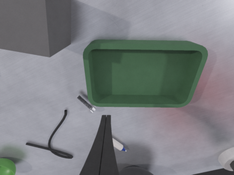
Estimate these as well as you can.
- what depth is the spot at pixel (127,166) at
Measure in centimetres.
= 38.3
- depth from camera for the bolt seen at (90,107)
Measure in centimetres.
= 25.3
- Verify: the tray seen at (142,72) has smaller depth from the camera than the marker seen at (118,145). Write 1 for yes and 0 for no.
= 1
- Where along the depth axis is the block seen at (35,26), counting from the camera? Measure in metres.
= 0.123
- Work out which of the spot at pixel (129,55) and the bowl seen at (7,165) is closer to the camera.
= spot at pixel (129,55)
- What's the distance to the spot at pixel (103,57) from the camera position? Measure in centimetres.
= 21.1
